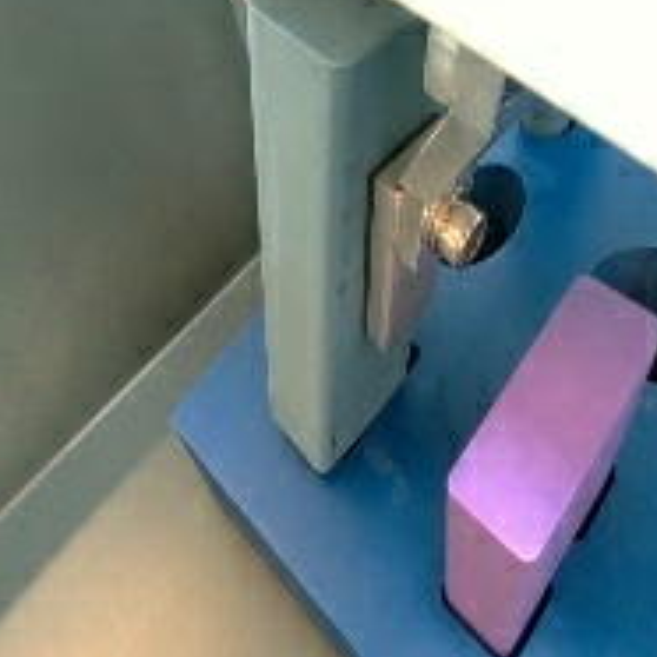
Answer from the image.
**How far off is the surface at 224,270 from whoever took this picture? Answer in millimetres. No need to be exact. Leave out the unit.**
277

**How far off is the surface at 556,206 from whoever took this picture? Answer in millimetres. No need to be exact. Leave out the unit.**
204

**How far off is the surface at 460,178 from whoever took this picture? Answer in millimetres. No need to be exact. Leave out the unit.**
105

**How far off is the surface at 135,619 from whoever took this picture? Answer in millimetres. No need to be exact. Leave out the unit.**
208

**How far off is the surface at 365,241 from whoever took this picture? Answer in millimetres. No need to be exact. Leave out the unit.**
120

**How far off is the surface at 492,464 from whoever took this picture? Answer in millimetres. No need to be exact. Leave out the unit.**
108

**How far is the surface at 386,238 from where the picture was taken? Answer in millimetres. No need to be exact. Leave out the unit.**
114

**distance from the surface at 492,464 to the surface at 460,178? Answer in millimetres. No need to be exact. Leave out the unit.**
42

